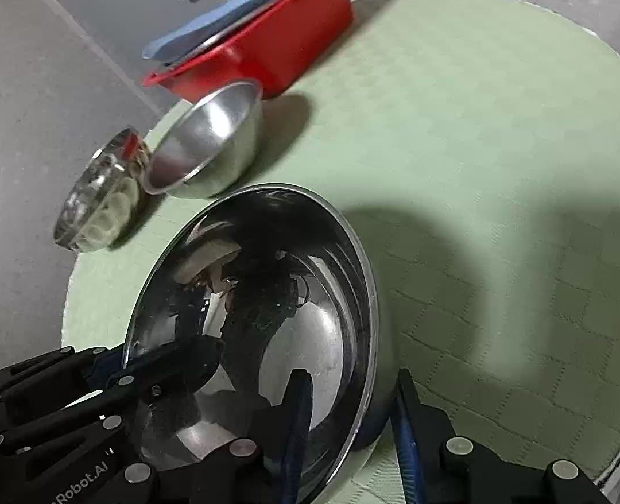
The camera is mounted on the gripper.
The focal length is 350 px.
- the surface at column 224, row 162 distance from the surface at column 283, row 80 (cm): 12.1
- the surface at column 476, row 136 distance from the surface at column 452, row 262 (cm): 7.9
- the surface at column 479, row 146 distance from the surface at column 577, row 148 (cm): 5.3
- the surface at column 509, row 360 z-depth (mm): 111
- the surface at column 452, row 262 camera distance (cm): 14.2
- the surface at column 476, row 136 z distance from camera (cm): 17.0
